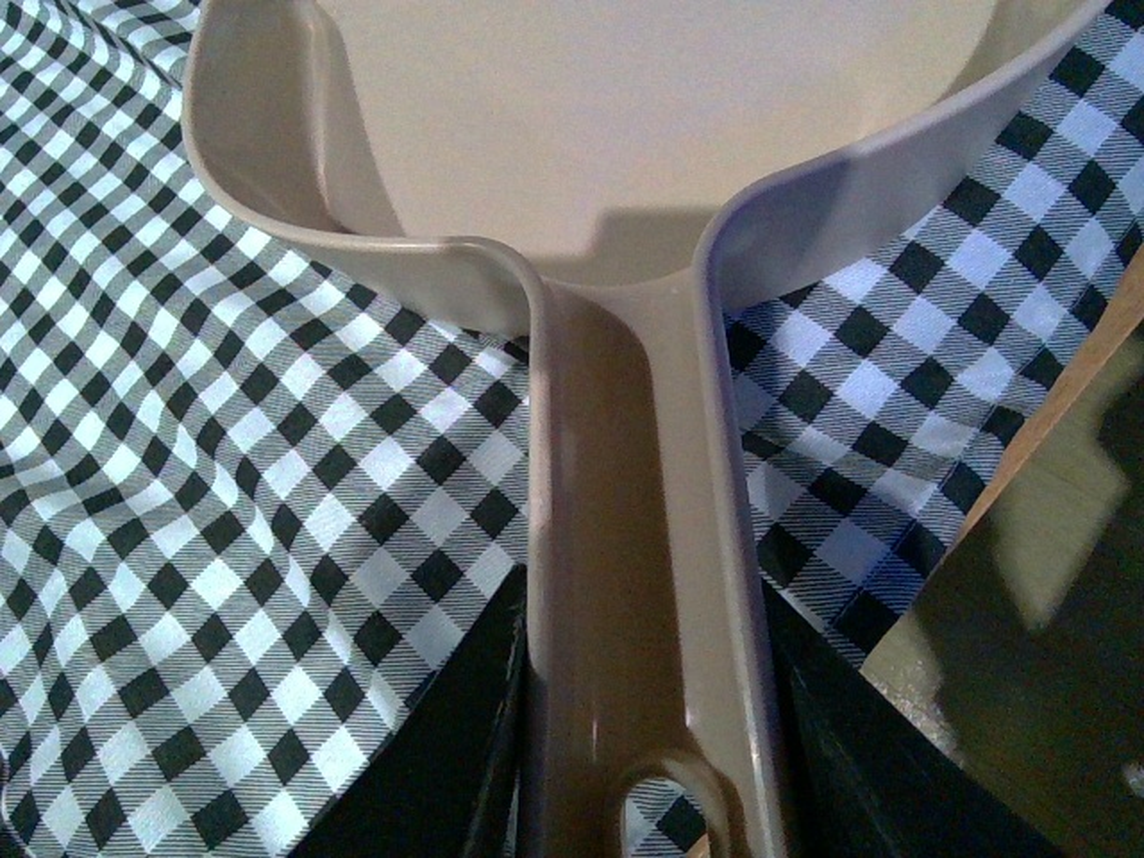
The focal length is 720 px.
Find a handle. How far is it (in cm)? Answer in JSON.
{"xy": [649, 660], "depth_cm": 9.2}
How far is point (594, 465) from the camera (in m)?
0.104
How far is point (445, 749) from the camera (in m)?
0.066
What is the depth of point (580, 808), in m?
0.080
